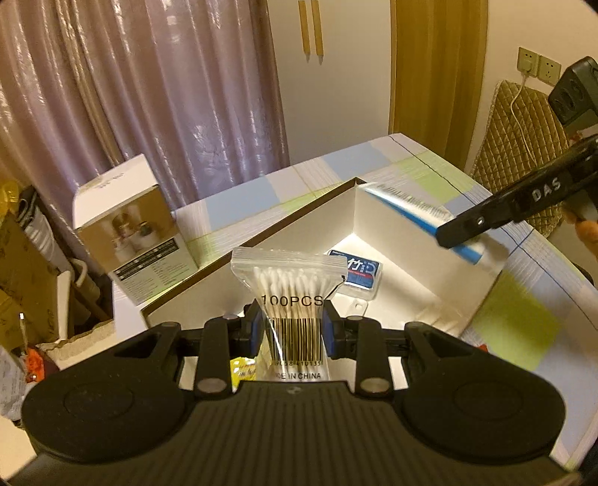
How big is the depth gap between pixel (300, 35) and pixel (383, 123)?
(A) 28.7 cm
(B) 5.9 cm
(C) 13.0 cm
Answer: C
How far into the scene is pixel (456, 140), counting from the camera?
(A) 195.3 cm
(B) 88.6 cm
(C) 131.6 cm
(D) 59.7 cm
Answer: B
Which of pixel (291, 342) and pixel (209, 119) is at the front, depth-wise?
(A) pixel (209, 119)
(B) pixel (291, 342)
Answer: B
Pixel (219, 304) is less than 80 cm from camera, true?
(A) Yes
(B) No
Answer: A
What's the camera's distance to pixel (355, 426)?
(A) 4.6 cm
(B) 2.1 cm
Answer: A
How far is pixel (355, 426) located from pixel (209, 119)?
(A) 72.8 cm
(B) 103.1 cm
(C) 206.6 cm
(D) 145.9 cm
Answer: D
